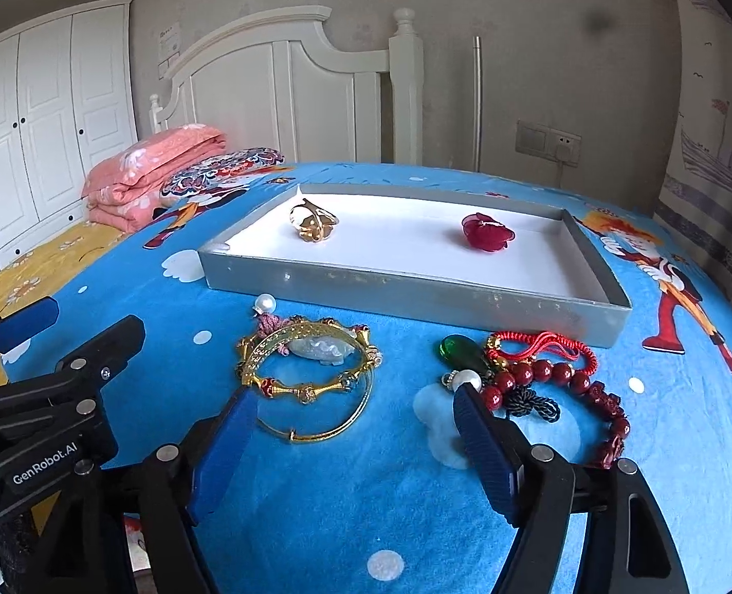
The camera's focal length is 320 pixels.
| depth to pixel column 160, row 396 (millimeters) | 140 |
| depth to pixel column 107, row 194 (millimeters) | 830 |
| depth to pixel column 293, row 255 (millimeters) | 254 |
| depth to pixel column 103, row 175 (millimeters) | 879 |
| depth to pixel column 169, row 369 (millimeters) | 156 |
